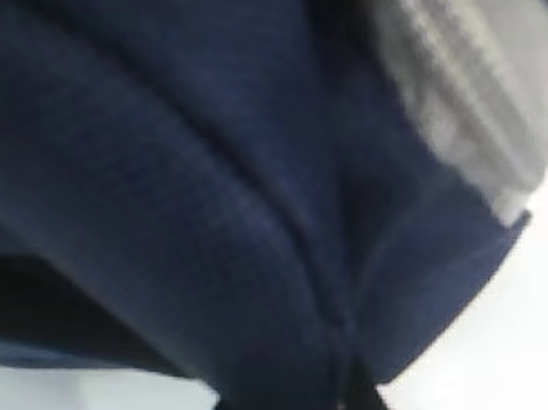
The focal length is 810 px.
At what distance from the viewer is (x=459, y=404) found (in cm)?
19.9

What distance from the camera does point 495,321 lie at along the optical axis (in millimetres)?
203

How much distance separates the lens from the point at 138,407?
198 mm

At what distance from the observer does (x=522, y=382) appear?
200 mm

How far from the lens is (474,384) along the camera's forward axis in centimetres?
20.0

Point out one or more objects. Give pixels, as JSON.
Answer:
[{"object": "zipper", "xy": [450, 68]}]

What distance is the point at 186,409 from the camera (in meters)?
0.198

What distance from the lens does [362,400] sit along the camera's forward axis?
0.098 metres
